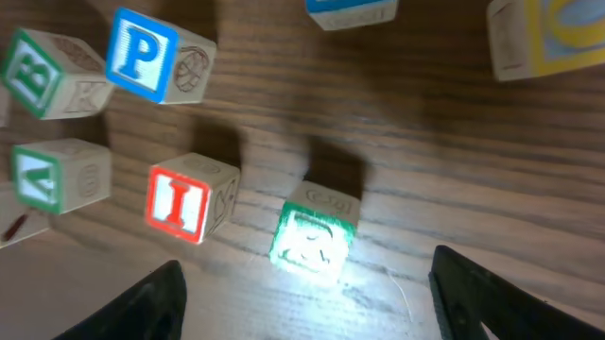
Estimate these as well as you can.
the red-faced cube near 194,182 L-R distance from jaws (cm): left: 4.5
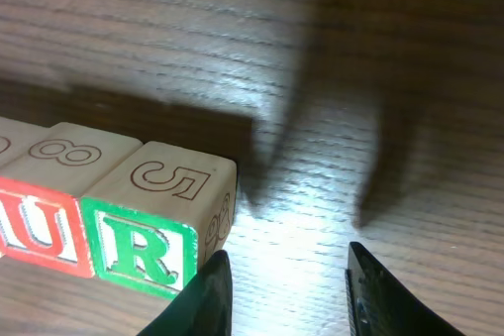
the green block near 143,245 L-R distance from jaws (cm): left: 3.3
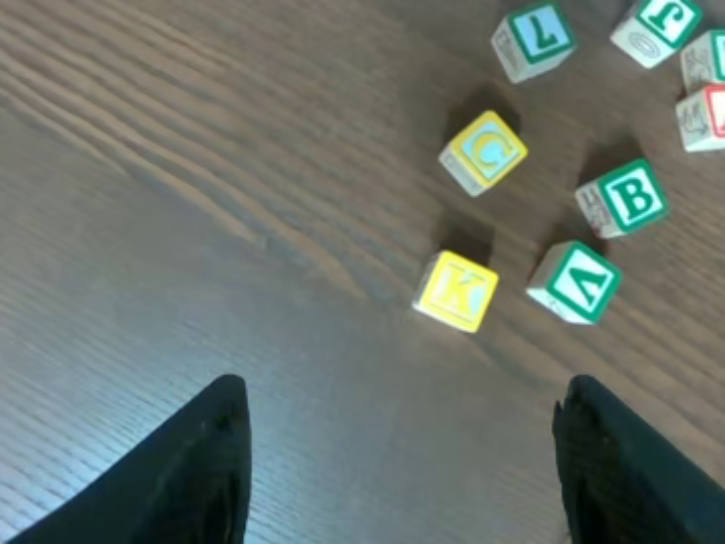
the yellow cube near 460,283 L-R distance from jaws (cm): right: 2.8
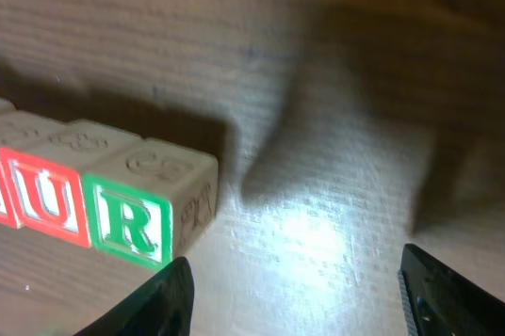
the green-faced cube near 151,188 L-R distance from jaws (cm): left: 3.9
